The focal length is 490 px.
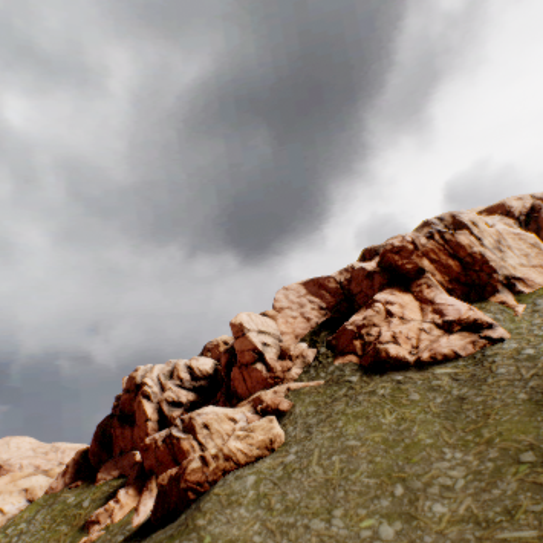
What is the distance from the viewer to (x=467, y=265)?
4969 centimetres

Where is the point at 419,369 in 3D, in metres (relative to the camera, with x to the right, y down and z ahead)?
(12.50, 8.42, 40.30)

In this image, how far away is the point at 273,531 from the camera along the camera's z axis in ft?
85.4

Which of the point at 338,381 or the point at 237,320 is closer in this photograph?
the point at 338,381

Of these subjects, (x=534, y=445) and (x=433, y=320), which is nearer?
(x=534, y=445)

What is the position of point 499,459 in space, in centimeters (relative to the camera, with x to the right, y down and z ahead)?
(1259, 1046, 2573)

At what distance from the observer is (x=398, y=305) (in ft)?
156

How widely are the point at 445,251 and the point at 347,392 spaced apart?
19458mm

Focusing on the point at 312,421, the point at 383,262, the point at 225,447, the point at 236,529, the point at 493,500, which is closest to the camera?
the point at 493,500

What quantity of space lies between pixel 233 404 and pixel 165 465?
1044 cm

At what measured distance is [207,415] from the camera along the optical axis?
4411cm

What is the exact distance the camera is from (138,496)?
41965 mm

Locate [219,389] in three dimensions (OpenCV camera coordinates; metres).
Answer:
(-6.20, 14.28, 57.09)

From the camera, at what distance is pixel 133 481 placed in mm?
44091

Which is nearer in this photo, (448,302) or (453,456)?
(453,456)

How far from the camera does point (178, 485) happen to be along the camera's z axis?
33.1 m

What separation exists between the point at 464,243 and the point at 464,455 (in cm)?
2776

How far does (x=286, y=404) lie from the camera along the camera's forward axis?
41.3 metres

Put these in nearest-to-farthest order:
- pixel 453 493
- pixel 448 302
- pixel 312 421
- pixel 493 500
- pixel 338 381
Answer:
pixel 493 500
pixel 453 493
pixel 312 421
pixel 338 381
pixel 448 302

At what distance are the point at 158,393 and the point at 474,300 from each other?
1428 inches

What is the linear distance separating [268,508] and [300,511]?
2155mm

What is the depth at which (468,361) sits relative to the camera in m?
39.3

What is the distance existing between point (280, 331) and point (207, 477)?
24.3 m
